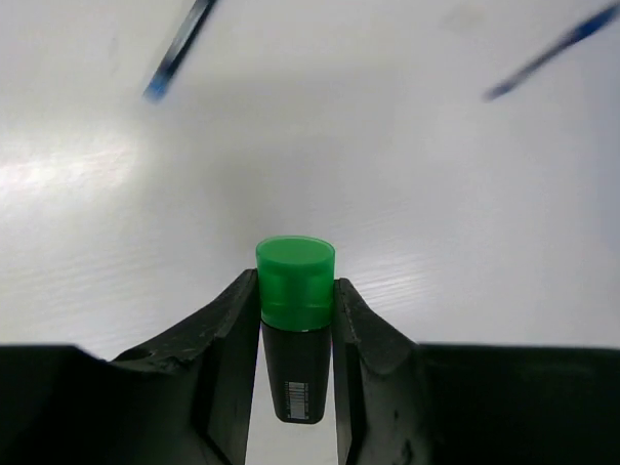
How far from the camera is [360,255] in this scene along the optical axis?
0.33m

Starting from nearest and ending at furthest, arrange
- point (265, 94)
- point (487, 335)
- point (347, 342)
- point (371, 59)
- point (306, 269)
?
point (347, 342) < point (306, 269) < point (265, 94) < point (371, 59) < point (487, 335)

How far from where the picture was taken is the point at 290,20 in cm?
27.6

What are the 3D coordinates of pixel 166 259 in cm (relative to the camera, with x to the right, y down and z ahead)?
(-9.8, 1.9, 27.4)

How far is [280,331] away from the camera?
15.0 cm

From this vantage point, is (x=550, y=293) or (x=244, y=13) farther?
(x=550, y=293)

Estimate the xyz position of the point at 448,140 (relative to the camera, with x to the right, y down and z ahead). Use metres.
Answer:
(0.116, -0.077, 0.336)

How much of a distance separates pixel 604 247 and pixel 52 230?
0.51m

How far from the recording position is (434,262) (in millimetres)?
351

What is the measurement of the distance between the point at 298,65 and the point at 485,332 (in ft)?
0.98

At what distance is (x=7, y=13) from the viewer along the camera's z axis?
0.22 meters

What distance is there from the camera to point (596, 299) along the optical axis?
437 mm

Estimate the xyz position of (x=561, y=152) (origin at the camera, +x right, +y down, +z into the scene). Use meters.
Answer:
(0.240, -0.077, 0.381)

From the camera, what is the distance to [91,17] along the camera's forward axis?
0.24m

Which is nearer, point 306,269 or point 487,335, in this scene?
point 306,269

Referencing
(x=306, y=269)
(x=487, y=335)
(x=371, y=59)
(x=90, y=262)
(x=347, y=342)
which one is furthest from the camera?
(x=487, y=335)

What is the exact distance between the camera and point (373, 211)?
1.057ft

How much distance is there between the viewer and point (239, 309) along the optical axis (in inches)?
4.17

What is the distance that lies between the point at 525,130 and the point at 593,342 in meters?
0.27

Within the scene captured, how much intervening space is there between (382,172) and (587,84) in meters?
0.23

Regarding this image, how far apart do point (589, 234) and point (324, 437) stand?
0.34 meters

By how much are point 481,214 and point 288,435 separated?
254 millimetres
